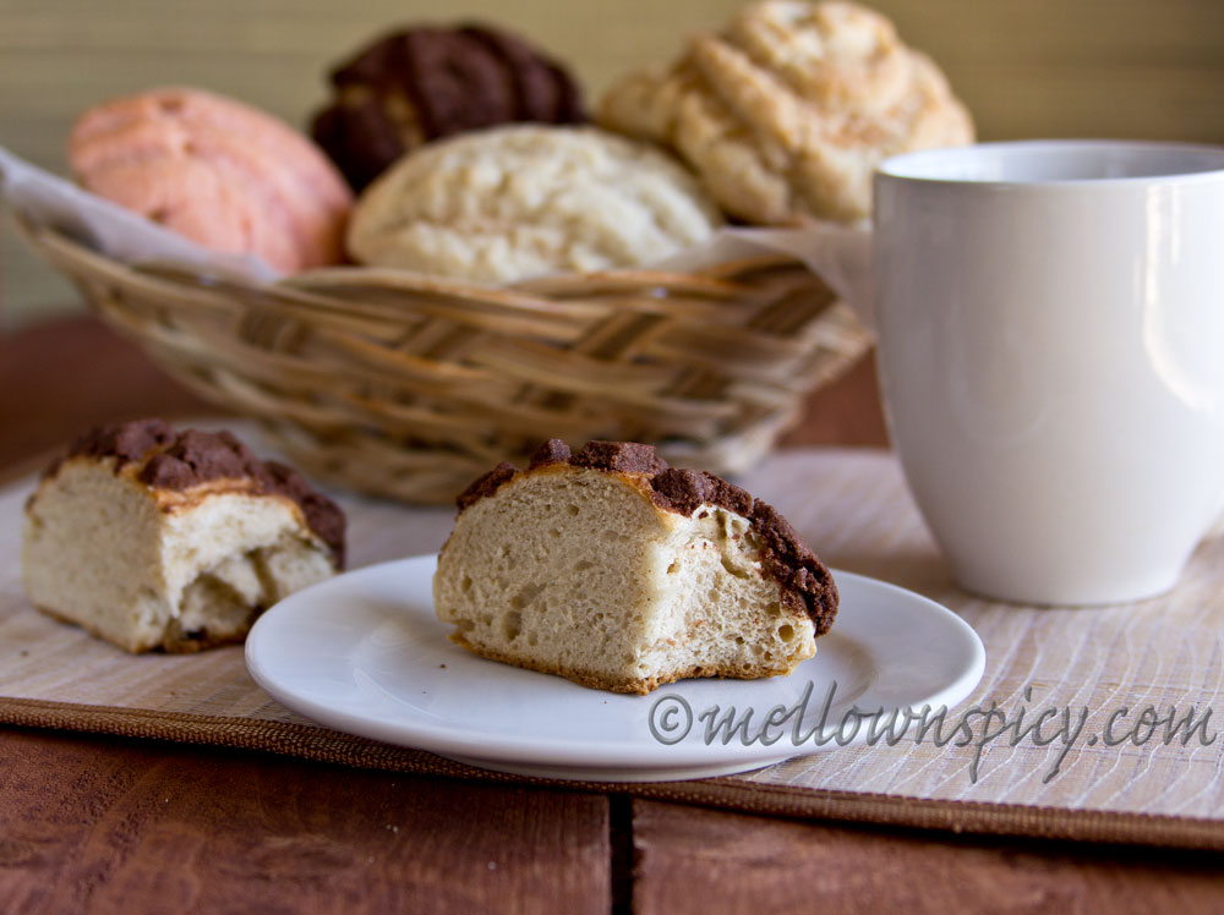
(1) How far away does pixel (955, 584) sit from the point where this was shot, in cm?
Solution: The depth is 57.0 cm.
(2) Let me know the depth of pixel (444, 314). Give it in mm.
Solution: 582 mm, roughly.
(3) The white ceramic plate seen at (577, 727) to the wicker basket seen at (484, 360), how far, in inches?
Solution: It's about 7.2 in.
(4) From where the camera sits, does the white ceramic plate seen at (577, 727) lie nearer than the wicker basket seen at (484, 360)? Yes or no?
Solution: Yes.
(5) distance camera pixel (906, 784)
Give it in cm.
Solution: Looks like 43.4 cm.
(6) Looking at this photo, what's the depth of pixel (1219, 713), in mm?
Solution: Roughly 467 mm.
